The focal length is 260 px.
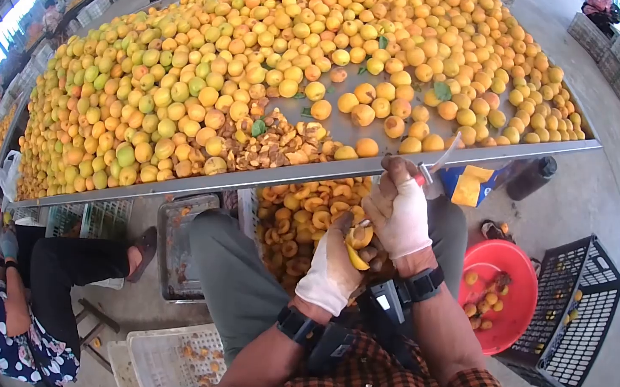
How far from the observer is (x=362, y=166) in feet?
1.41

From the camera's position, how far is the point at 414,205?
1.001 ft

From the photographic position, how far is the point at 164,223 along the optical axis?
904mm

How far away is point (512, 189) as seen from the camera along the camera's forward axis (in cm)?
81.3

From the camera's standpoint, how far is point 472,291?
0.73 meters

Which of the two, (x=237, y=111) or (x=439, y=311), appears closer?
(x=439, y=311)

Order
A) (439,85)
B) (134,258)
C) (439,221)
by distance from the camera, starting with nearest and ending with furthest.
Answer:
1. (439,221)
2. (439,85)
3. (134,258)

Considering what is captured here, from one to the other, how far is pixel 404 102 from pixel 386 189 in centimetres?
25.9

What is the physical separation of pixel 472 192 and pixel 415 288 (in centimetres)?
67.8

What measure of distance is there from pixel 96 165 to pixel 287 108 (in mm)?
514

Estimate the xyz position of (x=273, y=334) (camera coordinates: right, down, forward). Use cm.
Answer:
(-4.8, 17.6, 29.1)

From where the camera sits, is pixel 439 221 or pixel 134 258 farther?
pixel 134 258

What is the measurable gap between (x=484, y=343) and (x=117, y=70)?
1.39m

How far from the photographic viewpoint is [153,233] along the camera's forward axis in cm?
86.8

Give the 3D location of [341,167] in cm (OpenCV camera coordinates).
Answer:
(5.2, -4.4, 43.3)

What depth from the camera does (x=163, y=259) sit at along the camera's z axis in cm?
86.1

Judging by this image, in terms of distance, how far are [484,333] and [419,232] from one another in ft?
2.38

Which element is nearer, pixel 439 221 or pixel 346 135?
pixel 439 221

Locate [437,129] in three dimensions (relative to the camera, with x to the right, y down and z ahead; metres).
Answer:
(0.284, -0.140, 0.518)

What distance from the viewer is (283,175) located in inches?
17.37

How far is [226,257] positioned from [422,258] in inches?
12.01

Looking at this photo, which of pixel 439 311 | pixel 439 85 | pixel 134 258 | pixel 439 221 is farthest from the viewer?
pixel 134 258

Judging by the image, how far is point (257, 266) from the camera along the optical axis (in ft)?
1.53
